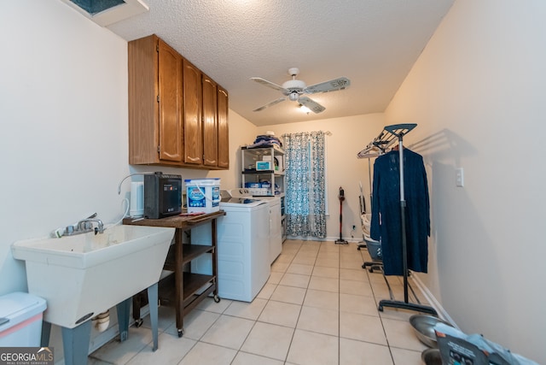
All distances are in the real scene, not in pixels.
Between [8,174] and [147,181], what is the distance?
0.71m

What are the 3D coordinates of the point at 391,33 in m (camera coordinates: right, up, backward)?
(1.02, 1.29, -1.83)

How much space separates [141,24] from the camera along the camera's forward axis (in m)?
1.66

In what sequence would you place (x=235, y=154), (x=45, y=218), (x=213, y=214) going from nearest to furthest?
1. (x=45, y=218)
2. (x=213, y=214)
3. (x=235, y=154)

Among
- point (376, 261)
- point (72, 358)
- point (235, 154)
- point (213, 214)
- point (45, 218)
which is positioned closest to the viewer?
point (72, 358)

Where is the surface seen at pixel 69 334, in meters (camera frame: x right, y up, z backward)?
(-1.02, -0.76, -1.06)

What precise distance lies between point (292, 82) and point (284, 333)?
89.0 inches

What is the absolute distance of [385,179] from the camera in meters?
2.00

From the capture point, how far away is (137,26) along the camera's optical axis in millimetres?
1674

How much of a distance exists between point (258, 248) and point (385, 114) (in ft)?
10.9

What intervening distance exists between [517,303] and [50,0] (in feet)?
10.5

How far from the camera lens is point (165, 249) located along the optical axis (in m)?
1.46

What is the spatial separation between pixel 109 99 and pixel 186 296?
171 cm

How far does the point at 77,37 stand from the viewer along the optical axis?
1.50 metres

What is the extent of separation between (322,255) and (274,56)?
2868mm

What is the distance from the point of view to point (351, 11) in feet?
5.18

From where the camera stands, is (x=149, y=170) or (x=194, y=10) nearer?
(x=194, y=10)

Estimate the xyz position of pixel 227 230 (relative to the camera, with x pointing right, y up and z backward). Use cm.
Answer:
(-47, -49, -218)

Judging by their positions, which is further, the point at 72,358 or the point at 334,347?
the point at 334,347

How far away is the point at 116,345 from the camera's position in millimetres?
1564

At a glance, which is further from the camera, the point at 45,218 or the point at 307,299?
the point at 307,299

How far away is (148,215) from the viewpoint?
170 cm

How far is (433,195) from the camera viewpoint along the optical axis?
193cm
